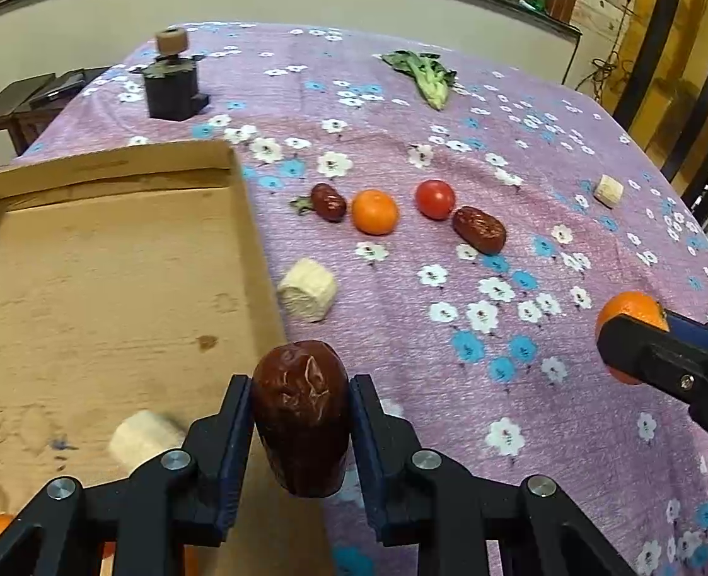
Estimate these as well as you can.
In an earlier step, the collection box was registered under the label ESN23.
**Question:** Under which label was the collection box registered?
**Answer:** ESN23

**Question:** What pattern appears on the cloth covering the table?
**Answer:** The cloth bears a pattern of small flowers in white and blue.

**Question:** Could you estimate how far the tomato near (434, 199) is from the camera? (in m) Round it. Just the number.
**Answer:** 0.28

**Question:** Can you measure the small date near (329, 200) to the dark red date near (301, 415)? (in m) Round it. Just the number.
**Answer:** 0.19

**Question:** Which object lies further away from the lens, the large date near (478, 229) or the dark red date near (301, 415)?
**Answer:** large date

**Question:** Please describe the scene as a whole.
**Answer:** A table with a purple cloth holds an assortment of small produce, including round orange and red items, brown wrinkled fruits, pale chunks and a leafy green vegetable. An open cardboard box stands on the left with several items inside it. A black gripper grasps a brown fruit in the foreground, while another dark gripper holding an orange item is partly visible at the right.

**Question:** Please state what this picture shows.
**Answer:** The picture shows a black gripper holding a wrinkled, dark reddish-brown fruit near a cardboard box, with other small food items spread across a table.

